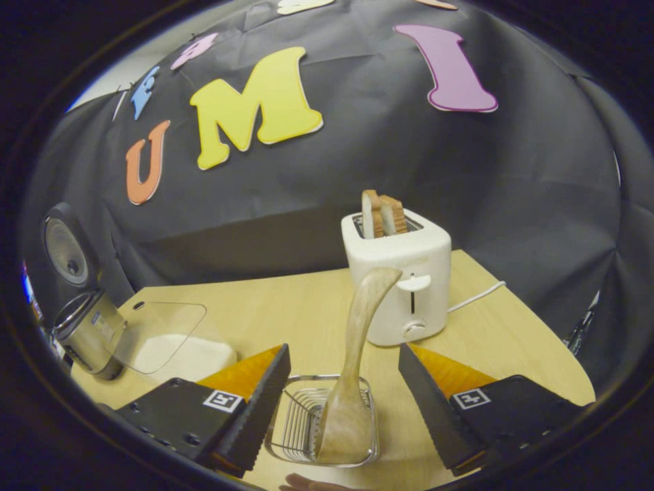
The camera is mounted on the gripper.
1. depth from camera for the white toaster near (433, 259)
about 214 mm
2. So is the point at (191, 164) further from the camera than 700 mm, would you say? (Y/N)
N
3. How far does the point at (522, 339) lie from the point of view of this shot?
about 192 mm
4. In terms of distance to the camera, which is greater: the point at (436, 307) or the point at (313, 189)?
the point at (313, 189)
